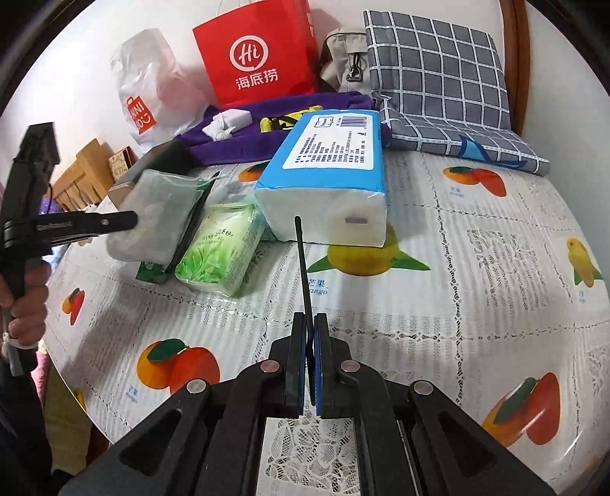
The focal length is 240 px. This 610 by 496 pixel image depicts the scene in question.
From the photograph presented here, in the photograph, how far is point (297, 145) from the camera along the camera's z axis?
0.589 ft

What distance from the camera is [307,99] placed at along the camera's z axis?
0.39 m

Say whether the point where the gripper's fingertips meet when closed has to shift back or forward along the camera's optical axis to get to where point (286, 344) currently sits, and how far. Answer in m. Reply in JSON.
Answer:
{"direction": "back", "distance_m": 0.035}

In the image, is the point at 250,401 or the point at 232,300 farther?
the point at 232,300

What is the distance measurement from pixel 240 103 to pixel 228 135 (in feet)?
0.49

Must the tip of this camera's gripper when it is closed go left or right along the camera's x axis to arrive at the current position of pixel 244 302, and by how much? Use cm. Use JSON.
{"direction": "left", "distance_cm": 4.9}

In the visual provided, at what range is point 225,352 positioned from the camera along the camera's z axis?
14.2cm

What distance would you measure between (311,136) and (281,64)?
324mm

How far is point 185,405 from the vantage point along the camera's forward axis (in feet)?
0.18

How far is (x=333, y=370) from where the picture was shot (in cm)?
7.8

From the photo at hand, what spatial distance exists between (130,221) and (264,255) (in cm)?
12.9

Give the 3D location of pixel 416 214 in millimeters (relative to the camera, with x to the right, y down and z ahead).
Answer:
(94, -40, 190)

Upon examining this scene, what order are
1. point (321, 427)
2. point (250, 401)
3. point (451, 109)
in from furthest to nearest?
point (451, 109), point (321, 427), point (250, 401)

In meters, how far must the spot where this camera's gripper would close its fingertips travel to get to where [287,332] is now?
0.02

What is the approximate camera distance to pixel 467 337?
11.8cm

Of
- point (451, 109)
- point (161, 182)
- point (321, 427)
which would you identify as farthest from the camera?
point (451, 109)

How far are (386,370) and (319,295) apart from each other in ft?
0.22

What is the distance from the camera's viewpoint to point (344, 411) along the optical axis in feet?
0.21

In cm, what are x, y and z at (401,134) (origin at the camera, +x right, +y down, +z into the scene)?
(11.1, -15.2, 24.0)

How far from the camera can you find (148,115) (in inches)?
14.48

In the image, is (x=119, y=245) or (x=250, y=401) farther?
(x=119, y=245)

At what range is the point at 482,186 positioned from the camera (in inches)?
7.90

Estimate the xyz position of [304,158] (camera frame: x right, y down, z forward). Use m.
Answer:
(-0.004, -0.075, 0.163)

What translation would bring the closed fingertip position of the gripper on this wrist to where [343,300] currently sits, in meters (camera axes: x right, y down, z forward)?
(0.021, -0.010, 0.023)

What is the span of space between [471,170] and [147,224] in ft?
1.15

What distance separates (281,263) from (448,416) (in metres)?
0.15
